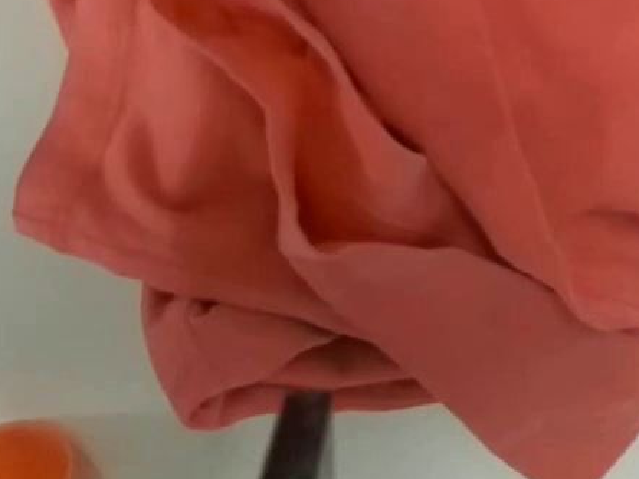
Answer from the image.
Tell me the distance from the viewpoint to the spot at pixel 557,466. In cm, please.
The spot at pixel 557,466 sits about 31.8 centimeters away.
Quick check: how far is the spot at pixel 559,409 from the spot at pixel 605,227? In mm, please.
Looks like 60 millimeters.
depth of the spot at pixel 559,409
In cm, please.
The spot at pixel 559,409 sits about 30.8 centimeters away.
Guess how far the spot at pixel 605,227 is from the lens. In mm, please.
About 282 millimeters from the camera.
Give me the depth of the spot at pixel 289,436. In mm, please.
Looks like 139 millimeters.
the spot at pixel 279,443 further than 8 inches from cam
No
